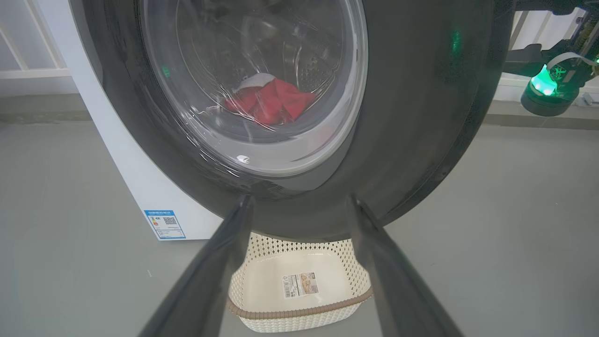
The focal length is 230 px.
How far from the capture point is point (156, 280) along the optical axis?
1.724 feet

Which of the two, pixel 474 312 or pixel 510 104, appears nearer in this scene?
pixel 474 312

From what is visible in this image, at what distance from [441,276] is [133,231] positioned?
2.708 feet

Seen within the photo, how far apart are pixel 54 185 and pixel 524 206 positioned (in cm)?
160.4

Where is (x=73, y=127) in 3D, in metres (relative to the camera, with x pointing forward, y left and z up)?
(1.014, 1.058, 0.174)

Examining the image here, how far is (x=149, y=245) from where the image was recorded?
1.963ft

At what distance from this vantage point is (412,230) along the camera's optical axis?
2.135ft

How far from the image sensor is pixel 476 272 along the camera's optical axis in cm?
55.1

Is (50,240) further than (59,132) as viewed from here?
No

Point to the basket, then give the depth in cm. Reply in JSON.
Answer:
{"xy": [300, 313], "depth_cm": 35.6}

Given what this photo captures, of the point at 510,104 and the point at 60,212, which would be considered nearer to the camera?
the point at 60,212

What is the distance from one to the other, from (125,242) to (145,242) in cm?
5.7

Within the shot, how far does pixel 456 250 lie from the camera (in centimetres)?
60.0

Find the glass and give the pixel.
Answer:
[269,101]

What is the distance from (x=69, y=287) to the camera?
1.645 ft

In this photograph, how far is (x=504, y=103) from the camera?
3.982 ft

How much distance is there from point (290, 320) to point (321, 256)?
215mm

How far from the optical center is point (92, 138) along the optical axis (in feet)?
3.123

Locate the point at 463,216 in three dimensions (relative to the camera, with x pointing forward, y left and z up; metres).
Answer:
(0.698, -0.510, -0.162)
